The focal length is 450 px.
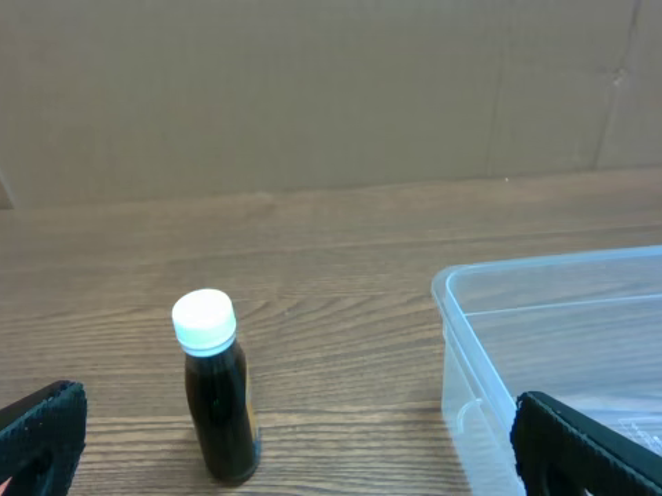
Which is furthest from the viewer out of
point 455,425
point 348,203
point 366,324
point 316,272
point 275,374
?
point 348,203

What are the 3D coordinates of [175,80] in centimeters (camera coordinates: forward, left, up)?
(54.4, 19.4, 20.9)

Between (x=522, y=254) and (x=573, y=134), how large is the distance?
250 mm

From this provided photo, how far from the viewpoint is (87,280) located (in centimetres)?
44.2

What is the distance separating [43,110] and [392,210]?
0.467 meters

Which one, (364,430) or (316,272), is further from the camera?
(316,272)

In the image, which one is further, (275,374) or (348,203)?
(348,203)

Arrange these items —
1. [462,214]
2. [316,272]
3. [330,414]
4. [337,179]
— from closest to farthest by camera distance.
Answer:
[330,414]
[316,272]
[462,214]
[337,179]

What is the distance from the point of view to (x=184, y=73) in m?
0.541

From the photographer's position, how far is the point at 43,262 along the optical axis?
1.562 ft

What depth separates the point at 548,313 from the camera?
0.279 metres

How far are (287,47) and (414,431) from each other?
44.7 cm

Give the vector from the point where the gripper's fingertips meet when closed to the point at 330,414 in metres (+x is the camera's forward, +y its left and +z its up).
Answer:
(0.201, -0.007, -0.076)

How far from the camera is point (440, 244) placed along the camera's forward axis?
0.482m

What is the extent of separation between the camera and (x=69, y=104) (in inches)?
21.68

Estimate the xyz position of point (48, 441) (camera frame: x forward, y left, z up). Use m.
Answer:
(0.078, 0.052, -0.036)

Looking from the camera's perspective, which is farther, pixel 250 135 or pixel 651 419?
pixel 250 135

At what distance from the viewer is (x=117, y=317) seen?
0.389 m

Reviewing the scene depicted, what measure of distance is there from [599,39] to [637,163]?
185 mm

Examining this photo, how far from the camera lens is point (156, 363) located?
0.338 meters

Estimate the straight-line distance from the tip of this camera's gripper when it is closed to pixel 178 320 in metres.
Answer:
0.134

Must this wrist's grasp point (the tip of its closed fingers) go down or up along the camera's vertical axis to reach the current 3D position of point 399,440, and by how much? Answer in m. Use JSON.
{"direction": "down", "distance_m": 0.085}

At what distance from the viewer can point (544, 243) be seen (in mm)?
476

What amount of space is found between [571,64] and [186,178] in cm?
51.0

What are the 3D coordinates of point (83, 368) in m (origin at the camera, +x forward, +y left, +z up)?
(0.335, 0.194, -0.095)

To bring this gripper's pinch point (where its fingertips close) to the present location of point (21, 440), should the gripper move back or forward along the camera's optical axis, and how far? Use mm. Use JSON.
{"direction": "back", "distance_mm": 24}

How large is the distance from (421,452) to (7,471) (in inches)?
9.66
